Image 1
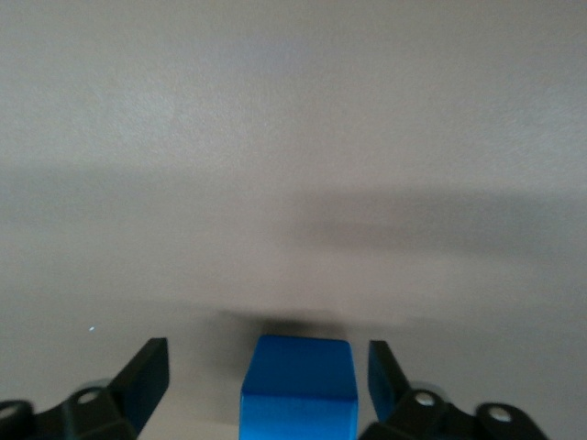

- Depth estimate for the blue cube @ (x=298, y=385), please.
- 14.6 centimetres
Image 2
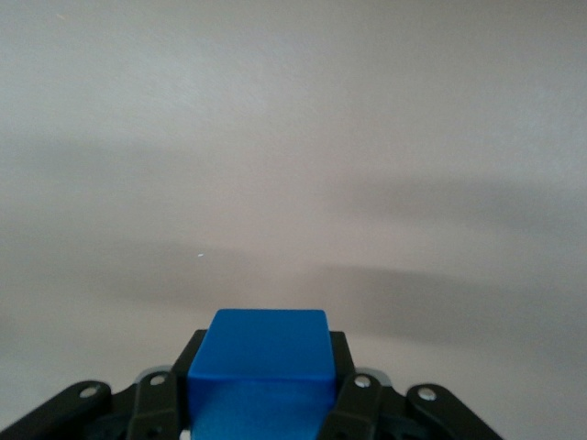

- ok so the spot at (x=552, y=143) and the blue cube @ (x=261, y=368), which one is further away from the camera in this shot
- the spot at (x=552, y=143)
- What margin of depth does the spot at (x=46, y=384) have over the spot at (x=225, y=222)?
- 6.7 centimetres
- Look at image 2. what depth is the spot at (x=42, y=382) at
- 35.5 centimetres
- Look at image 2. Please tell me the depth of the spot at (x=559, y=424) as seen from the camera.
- 29.1 centimetres
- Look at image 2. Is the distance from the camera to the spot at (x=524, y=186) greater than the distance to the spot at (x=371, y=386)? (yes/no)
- yes
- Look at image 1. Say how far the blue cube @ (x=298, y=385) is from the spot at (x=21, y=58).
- 20.6 centimetres
